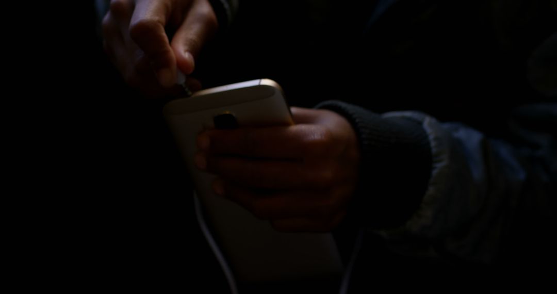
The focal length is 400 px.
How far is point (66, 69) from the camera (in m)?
0.387
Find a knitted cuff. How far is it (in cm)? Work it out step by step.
Pixel: (386, 166)
Opposite edges: (376, 114), (398, 225)
Apparent size = √((398 - 376)² + (225 - 114)²) = 113 px
Real size ≈ 7.7 cm
Depth = focal length · real size / apparent size = 400 · 7.7 / 113 = 27.3 cm
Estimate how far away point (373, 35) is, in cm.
34.7
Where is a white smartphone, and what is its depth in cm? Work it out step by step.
Pixel: (230, 217)
Opposite edges: (207, 89), (285, 279)
Apparent size = √((285 - 207)² + (279 - 89)²) = 205 px
Real size ≈ 14.5 cm
Depth = focal length · real size / apparent size = 400 · 14.5 / 205 = 28.3 cm
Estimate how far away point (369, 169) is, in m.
0.258
